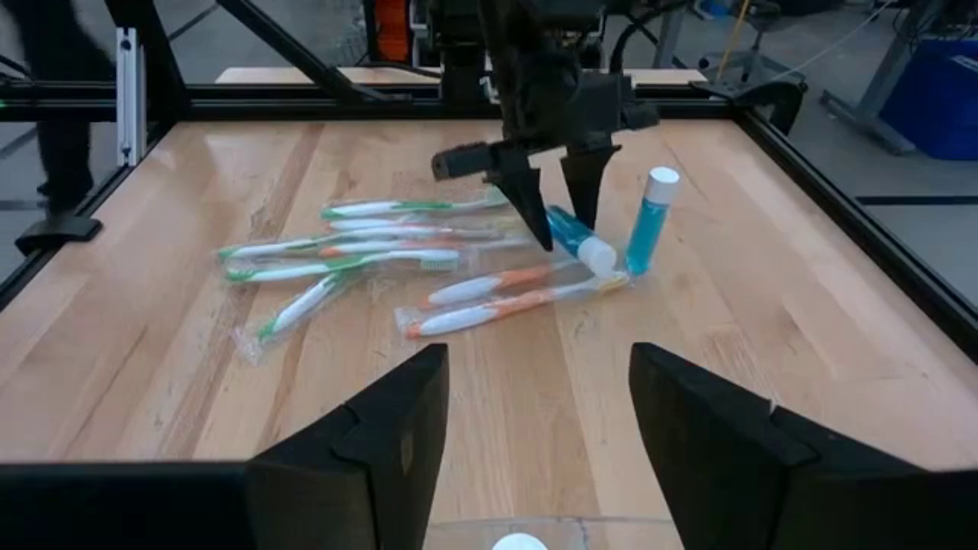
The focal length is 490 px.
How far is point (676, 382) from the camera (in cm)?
8.3
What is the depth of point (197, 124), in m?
0.602
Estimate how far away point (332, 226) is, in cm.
45.2
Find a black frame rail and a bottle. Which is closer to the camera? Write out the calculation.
Black frame rail: at (324, 100), depth ≈ 61.7 cm
Bottle: at (663, 176), depth ≈ 36.3 cm
Comparison: 36.3 < 61.7
Closer to the camera: bottle
